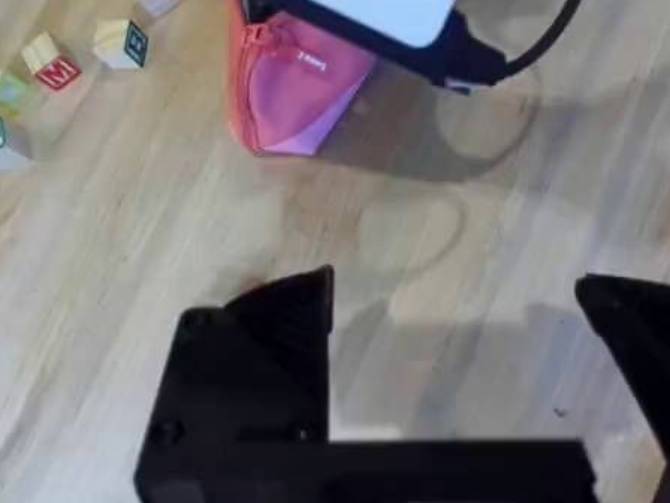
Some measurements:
depth to the bag seen at 292,89 (cm) = 37.7
camera-to-spot at pixel 254,363 distance (cm) = 14.1
the spot at pixel 151,202 depth from viewpoint (cm) = 44.3
camera-to-spot at pixel 189,280 distance (cm) = 42.2
the spot at pixel 415,18 distance to camera (cm) = 22.6
distance between the bag seen at 292,89 and the spot at pixel 558,178 (cm) = 19.7
the spot at pixel 431,268 depth (from camera) (cm) = 38.8
